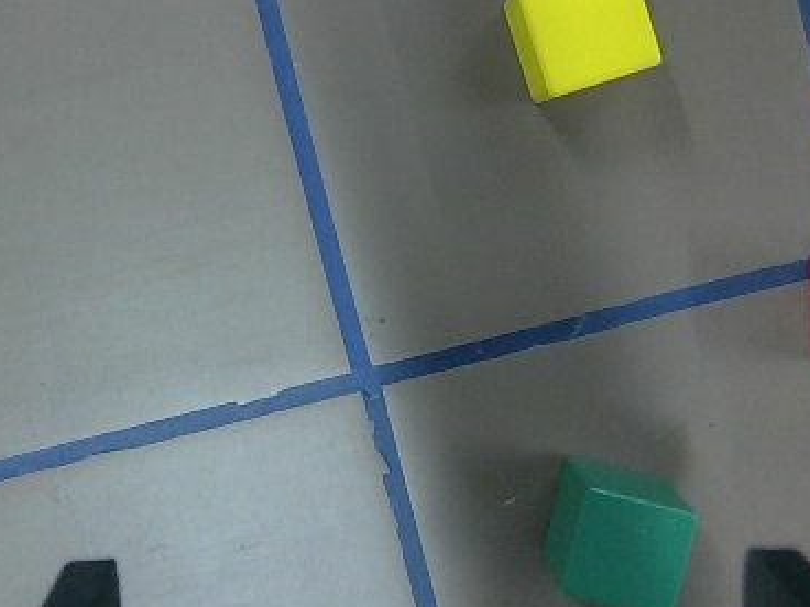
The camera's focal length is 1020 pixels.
In this image, how far are the gripper's fingertips from the yellow cube at column 582, row 20 in centimeters? Round it. Number only.
=> 31
From the tips of the fingers, how far forward along the approach axis is the green cube at column 619, row 531 in centimeters? Round it. Number only.
=> 26
gripper to the green cube at column 619, row 531: go left or go right?
=> right
